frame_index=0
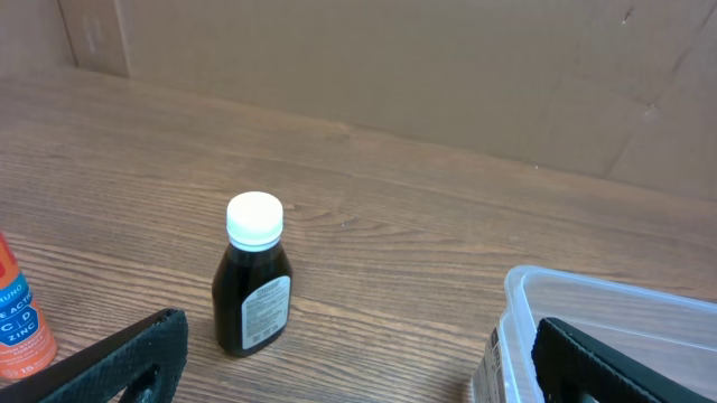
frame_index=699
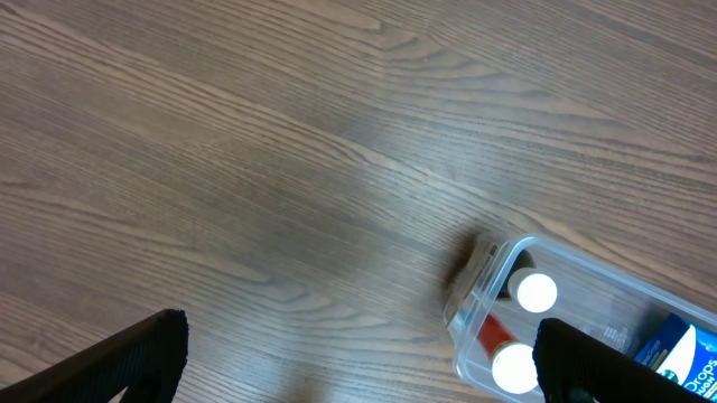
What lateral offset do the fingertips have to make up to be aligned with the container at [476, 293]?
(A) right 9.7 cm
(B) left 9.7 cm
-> A
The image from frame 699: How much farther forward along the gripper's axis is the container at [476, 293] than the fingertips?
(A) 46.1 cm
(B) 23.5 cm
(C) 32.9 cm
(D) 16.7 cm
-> D
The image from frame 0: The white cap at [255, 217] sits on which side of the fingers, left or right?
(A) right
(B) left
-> B
